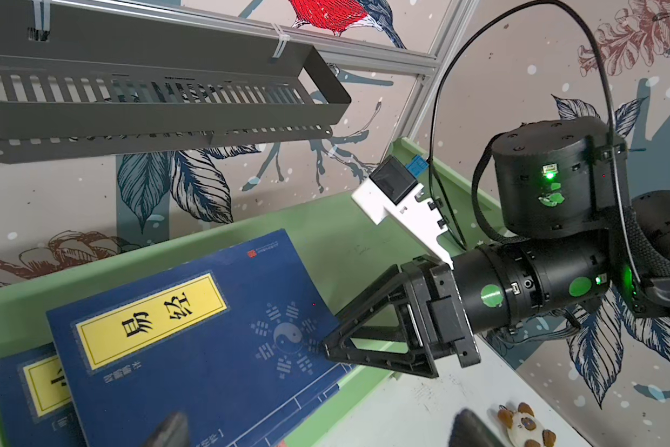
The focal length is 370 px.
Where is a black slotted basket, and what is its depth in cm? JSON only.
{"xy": [127, 83], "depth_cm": 40.2}
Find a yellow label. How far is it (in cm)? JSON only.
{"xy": [138, 324], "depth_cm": 24.3}
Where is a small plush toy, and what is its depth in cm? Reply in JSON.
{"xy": [527, 434], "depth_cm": 62.2}
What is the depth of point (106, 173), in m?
0.525
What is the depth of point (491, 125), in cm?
77.2
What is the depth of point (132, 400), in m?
0.215
